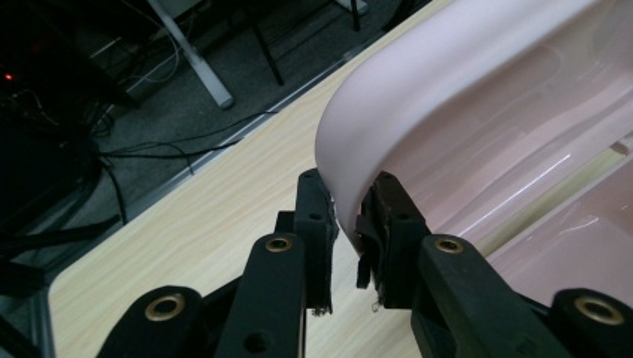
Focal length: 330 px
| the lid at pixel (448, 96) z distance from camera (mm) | 71 |
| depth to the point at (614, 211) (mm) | 294 |
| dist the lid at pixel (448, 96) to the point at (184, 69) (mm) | 1783 |
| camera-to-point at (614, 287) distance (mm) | 268 |
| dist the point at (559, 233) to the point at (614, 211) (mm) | 53 |
